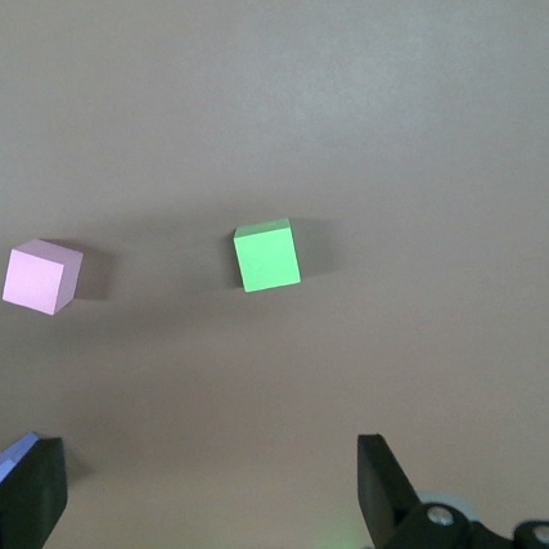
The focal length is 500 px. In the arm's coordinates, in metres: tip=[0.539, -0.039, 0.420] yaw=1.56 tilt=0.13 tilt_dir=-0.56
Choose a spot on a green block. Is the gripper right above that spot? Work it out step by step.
Green block: at (266, 259)
Going straight down, the gripper lands at: (255, 241)
Error right in the picture ~ 0.011 m
Error up in the picture ~ -0.018 m
Picture right, in the arm's axes = (cos(yaw), sin(yaw)) = (cos(1.56), sin(1.56)) = (0.011, 1.000)
Picture up, in the arm's axes = (-sin(yaw), cos(yaw)) = (-1.000, 0.011)
Move = error right * picture right + error up * picture up = 0.011 * (0.011, 1.000) + (-0.018) * (-1.000, 0.011) = (0.018, 0.011) m
Goal = tip + move = (0.539, -0.039) + (0.018, 0.011) = (0.557, -0.028) m
Length of the move = sqrt(0.018**2 + 0.011**2) = 0.021 m
Lined up (within 0.02 m)? 0.021 >= 0.02, so no
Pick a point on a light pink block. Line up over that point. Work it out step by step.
Light pink block: at (44, 269)
Going straight down, the gripper lands at: (255, 241)
Error right in the picture ~ -0.226 m
Error up in the picture ~ -0.027 m
Picture right, in the arm's axes = (cos(yaw), sin(yaw)) = (cos(1.56), sin(1.56)) = (0.011, 1.000)
Picture up, in the arm's axes = (-sin(yaw), cos(yaw)) = (-1.000, 0.011)
Move = error right * picture right + error up * picture up = -0.226 * (0.011, 1.000) + (-0.027) * (-1.000, 0.011) = (0.025, -0.226) m
Goal = tip + move = (0.539, -0.039) + (0.025, -0.226) = (0.564, -0.265) m
Length of the move = sqrt(0.025**2 + (-0.226)**2) = 0.227 m
Lined up before the move (within 0.02 m)? 0.227 >= 0.02, so no
